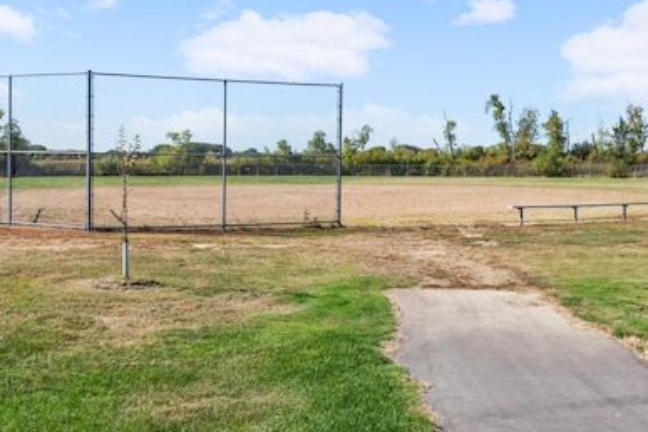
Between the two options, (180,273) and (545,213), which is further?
(545,213)

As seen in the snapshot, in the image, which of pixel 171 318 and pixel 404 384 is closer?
pixel 404 384

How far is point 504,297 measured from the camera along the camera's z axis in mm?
8635

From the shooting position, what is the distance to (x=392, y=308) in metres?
7.80

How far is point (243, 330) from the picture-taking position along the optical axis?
6542 millimetres

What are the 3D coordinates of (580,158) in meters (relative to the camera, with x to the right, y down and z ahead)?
(28.31, -6.39, 75.81)

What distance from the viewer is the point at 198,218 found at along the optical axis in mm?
19371

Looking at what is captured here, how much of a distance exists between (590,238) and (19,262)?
1146 centimetres

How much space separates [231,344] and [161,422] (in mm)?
1827

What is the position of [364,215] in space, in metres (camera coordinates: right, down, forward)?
(1.25, -0.04, 21.45)

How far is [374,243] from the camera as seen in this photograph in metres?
14.1

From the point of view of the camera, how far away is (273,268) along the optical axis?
10486 millimetres

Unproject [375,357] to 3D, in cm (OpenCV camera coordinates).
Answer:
(43, 115, 574)

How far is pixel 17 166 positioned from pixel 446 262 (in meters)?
12.1

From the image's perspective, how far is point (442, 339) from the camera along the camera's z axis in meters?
6.50

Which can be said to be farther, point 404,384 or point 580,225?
point 580,225

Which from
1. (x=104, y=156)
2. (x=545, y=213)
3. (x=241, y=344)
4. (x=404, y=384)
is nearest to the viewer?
(x=404, y=384)

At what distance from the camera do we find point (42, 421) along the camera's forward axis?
4208 mm

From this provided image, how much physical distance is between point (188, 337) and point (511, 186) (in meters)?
41.4

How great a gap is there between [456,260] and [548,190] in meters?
30.1

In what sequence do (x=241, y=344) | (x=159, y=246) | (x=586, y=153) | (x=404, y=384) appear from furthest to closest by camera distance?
(x=586, y=153) → (x=159, y=246) → (x=241, y=344) → (x=404, y=384)

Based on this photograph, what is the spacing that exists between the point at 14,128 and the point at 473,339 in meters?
13.6

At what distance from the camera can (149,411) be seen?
4423 mm
